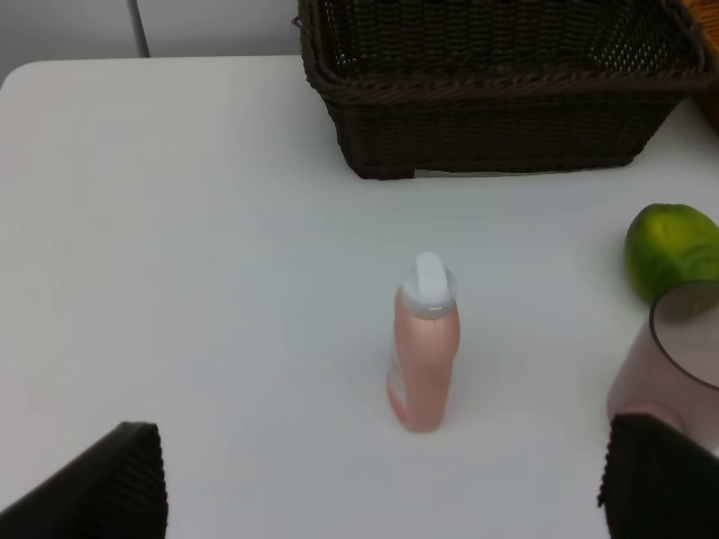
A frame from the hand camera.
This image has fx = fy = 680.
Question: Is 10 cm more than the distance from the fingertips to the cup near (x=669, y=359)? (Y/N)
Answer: N

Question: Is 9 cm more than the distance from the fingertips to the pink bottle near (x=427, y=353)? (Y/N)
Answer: N

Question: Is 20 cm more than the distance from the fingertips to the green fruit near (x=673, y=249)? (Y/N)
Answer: N

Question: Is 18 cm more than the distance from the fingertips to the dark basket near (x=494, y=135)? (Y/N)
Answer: N

